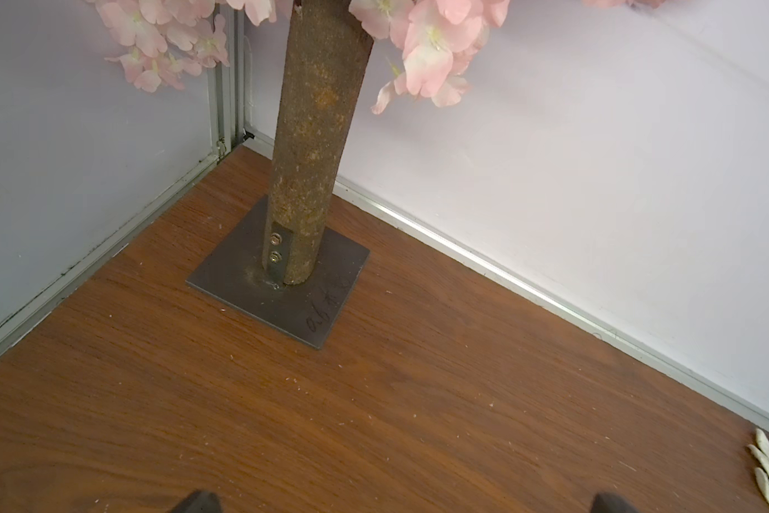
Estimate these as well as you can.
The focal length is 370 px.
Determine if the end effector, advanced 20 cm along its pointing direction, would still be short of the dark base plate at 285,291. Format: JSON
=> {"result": true}
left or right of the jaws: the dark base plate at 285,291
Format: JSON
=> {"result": "left"}
